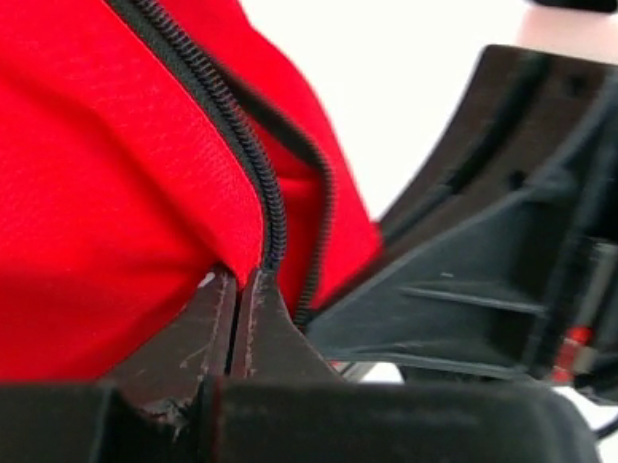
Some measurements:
### camera to the spot at pixel column 539, row 11 distance pls
Options: 147.4 centimeters | 22.2 centimeters | 41.7 centimeters | 78.4 centimeters
22.2 centimeters

### Which has more distance from the camera: the spot at pixel column 58, row 325 or the spot at pixel column 470, row 45?
Options: the spot at pixel column 470, row 45 | the spot at pixel column 58, row 325
the spot at pixel column 470, row 45

### Give the 3D distance separating the spot at pixel column 593, row 155 and the spot at pixel column 539, row 11.
Options: 42.9 centimeters | 22.7 centimeters | 6.3 centimeters | 12.0 centimeters
6.3 centimeters

### From the viewpoint of this shot, is the spot at pixel column 359, row 304 under 40 centimeters away?
Options: Yes | No
Yes

